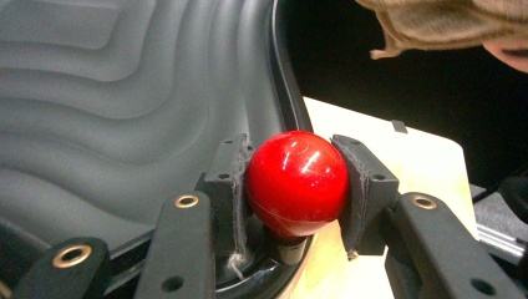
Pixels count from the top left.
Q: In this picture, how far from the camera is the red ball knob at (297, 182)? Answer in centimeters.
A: It's about 8.0 cm away.
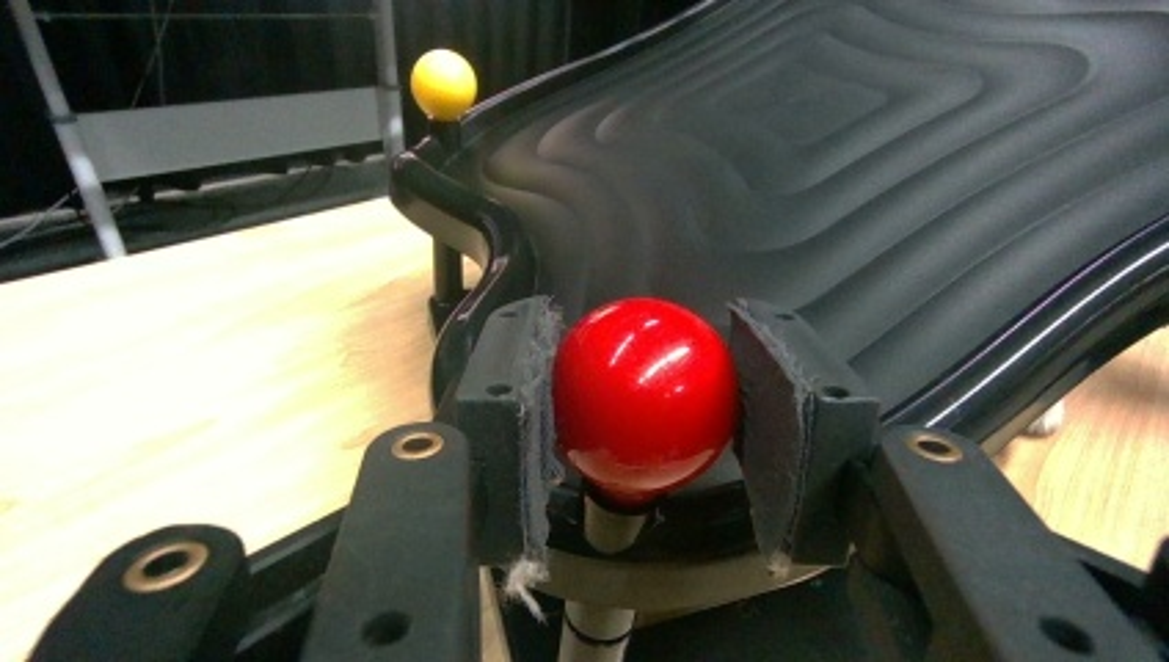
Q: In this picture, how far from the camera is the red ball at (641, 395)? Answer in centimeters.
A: It's about 8.7 cm away.
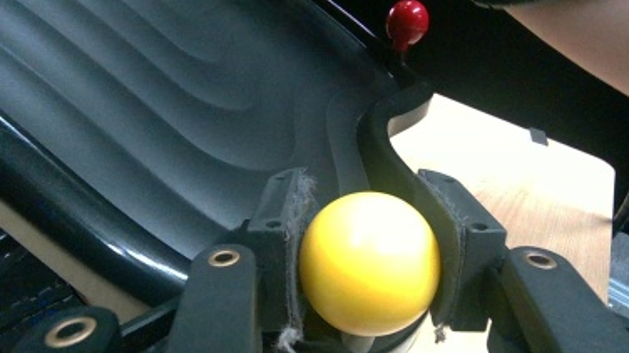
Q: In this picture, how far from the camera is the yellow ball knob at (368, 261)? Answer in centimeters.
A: It's about 7.7 cm away.
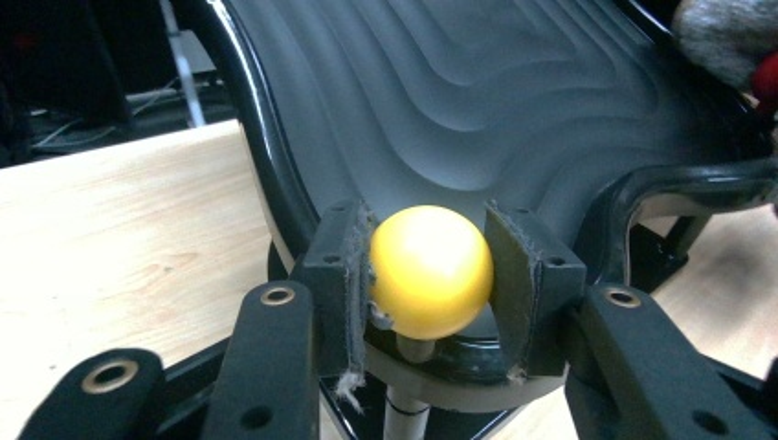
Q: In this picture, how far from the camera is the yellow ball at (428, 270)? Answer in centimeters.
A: It's about 8.6 cm away.
